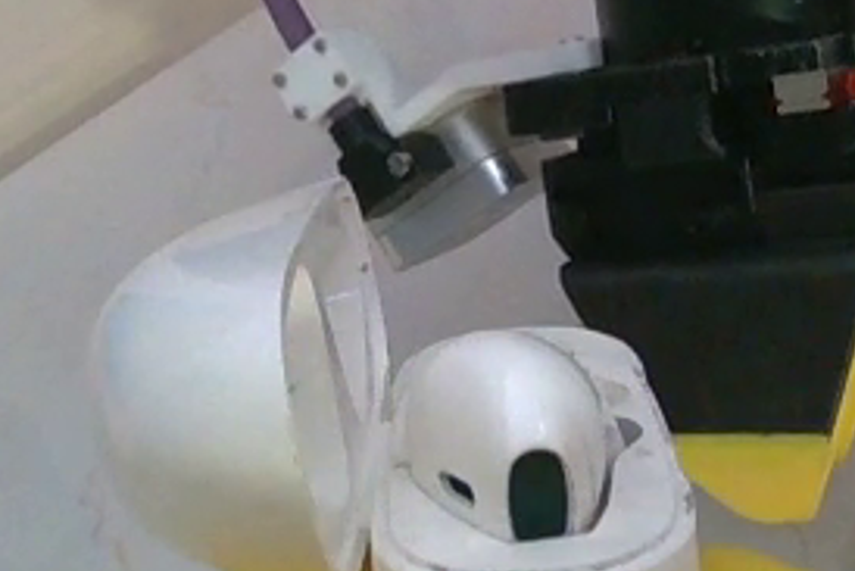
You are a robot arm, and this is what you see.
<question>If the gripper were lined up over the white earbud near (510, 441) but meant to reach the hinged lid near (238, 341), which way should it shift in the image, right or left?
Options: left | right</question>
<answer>left</answer>
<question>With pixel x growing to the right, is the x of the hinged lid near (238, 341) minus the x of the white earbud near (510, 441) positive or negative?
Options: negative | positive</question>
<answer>negative</answer>
